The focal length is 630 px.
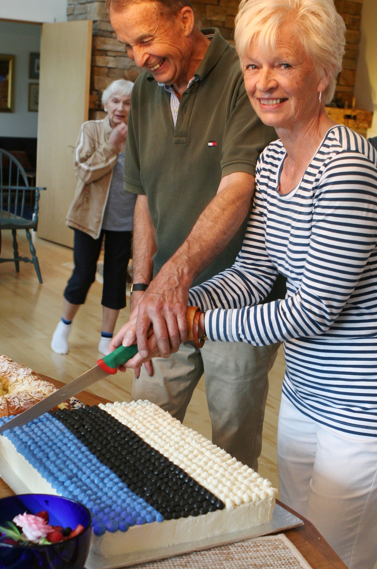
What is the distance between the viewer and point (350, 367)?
1.16 m

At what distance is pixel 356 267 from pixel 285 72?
14.2 inches

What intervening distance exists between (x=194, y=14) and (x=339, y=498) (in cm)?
116

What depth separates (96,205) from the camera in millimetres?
3829

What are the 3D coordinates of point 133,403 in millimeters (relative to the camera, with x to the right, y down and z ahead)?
(-103, 223, 1164)

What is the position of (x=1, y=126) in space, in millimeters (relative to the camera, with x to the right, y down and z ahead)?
(-2957, -2494, 9892)

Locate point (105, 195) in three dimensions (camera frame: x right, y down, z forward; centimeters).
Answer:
(-51, -55, 386)

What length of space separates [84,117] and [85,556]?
5.99m

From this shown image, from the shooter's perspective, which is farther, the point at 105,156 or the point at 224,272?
the point at 105,156

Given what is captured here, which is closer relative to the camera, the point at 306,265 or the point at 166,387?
the point at 306,265

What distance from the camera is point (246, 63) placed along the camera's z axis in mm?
1150

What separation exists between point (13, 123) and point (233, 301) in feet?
31.2

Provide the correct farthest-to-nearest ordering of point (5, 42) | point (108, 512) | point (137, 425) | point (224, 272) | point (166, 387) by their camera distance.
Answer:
point (5, 42) > point (166, 387) > point (224, 272) > point (137, 425) > point (108, 512)

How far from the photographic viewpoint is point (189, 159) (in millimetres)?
1584

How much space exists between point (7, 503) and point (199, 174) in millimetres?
1008

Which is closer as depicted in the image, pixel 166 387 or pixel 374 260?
pixel 374 260

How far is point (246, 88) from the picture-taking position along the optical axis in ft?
3.81

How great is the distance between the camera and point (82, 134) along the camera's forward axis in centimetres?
398

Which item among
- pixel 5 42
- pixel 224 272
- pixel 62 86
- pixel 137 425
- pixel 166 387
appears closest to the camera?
pixel 137 425

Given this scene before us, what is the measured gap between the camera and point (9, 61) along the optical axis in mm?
9766

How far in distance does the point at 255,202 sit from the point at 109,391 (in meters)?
2.09

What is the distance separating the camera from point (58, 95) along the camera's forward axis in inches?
265

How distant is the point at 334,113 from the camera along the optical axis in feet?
23.2
